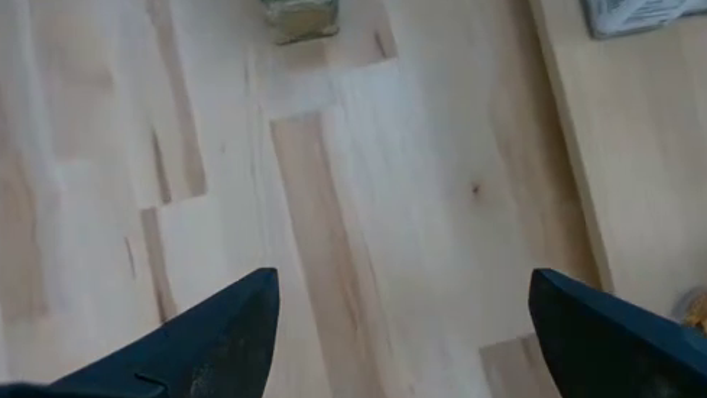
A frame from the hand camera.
**Question:** Can you tell if point 233,381 is closer to the camera than point 408,115?
**Answer:** yes

**Question:** I want to know how far point 221,113 is from the camera. Measure in centimeters. Round it.
**Answer:** Roughly 29 centimetres.

**Question:** What is the direct line distance between point 233,381 and point 408,115 in centimeters? Round it.
**Answer:** Just about 23 centimetres.

**Question:** Point 446,369 vs point 191,356: is the first one nearer the camera?
**Answer:** no

**Question:** Distance from point 418,355 to point 446,369 in centimeters? Round it.
**Answer:** approx 2 centimetres

